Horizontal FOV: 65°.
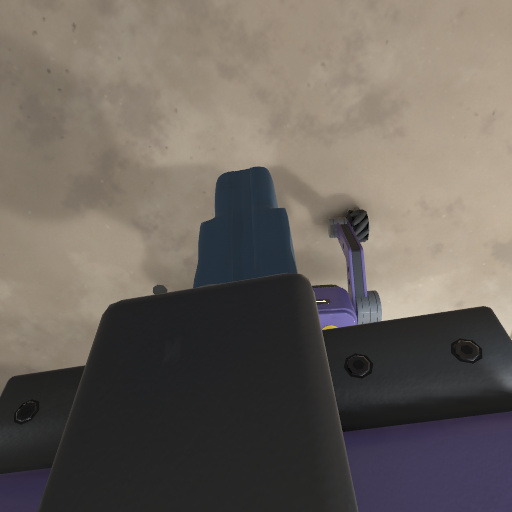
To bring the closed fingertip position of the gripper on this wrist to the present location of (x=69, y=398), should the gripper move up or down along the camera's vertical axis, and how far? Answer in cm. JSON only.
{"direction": "down", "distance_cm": 4.9}

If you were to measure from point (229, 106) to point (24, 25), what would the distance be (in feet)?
1.812

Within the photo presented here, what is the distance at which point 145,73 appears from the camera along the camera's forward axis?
1.062 metres

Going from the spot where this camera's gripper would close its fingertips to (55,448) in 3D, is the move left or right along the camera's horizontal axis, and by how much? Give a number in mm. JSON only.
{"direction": "left", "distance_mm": 31}

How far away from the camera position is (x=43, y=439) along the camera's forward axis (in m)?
0.069

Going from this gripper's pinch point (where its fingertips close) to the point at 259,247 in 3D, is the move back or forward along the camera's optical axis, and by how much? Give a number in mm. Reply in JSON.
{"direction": "back", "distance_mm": 46}

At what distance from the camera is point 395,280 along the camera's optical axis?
1.335 meters

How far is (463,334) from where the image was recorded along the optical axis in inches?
2.69

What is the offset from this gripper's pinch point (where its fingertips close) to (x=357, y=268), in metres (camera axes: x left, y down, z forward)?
(-0.260, 0.054, 0.852)

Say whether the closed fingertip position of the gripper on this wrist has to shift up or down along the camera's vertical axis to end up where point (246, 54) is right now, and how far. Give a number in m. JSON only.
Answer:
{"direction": "up", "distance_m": 0.503}

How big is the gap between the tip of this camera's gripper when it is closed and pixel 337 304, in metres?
0.821

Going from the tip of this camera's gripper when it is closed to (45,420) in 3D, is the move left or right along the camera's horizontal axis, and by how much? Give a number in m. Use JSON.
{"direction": "left", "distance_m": 0.035}

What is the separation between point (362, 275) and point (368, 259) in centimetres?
31.2

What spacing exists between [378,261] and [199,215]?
1.963 feet

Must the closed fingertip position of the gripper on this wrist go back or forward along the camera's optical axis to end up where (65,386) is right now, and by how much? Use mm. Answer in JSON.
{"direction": "back", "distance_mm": 80}

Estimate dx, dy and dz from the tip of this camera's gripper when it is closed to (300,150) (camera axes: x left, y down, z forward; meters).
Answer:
(-0.131, -0.282, 0.990)

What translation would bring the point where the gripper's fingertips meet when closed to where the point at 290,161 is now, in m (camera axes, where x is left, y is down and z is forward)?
(-0.103, -0.254, 1.005)

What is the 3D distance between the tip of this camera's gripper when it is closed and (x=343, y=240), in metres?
0.949

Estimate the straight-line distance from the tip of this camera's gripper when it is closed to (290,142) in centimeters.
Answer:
103.1

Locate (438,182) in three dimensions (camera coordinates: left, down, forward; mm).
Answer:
(-543, -219, 1184)
